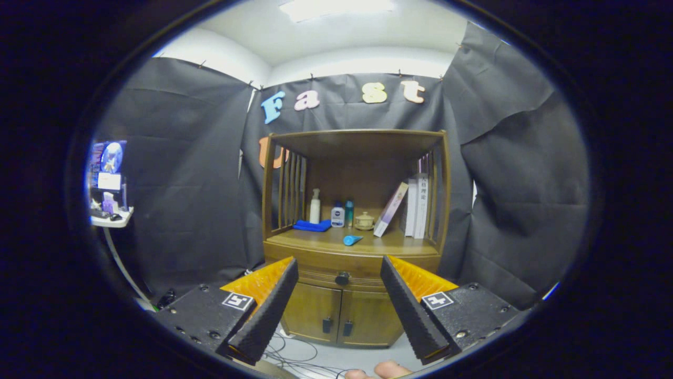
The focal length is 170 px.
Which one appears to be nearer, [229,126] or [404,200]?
[404,200]

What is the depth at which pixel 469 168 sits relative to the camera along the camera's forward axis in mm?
899

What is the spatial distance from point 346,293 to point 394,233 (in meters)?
0.368

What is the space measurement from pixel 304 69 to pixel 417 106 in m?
1.290

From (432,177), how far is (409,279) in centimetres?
61.3

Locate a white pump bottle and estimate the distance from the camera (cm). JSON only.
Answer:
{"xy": [315, 207], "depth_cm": 83.4}

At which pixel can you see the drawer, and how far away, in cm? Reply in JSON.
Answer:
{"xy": [336, 269], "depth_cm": 50.9}

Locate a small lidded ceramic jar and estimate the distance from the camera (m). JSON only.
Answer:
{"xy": [364, 221], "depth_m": 0.777}

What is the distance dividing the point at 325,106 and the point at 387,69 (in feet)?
2.548

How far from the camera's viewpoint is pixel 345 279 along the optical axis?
1.564ft

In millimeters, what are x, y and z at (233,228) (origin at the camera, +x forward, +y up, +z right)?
(1198, -350, -916)

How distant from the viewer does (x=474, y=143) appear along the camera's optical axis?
2.647 feet

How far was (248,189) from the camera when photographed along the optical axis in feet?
4.351

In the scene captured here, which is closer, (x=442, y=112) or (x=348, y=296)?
(x=348, y=296)

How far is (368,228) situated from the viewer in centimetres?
76.6

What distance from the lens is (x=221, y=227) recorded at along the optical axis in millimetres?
1086

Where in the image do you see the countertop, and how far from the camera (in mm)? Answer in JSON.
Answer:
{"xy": [315, 239], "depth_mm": 620}

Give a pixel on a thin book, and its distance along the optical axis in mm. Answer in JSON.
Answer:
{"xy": [391, 209], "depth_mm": 665}

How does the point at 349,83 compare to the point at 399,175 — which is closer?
the point at 399,175

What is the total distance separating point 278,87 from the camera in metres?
1.307

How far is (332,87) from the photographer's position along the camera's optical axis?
1.195 meters

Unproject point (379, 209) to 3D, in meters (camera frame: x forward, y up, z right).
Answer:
(0.843, -0.102, 0.197)

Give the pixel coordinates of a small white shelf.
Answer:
(111, 223)
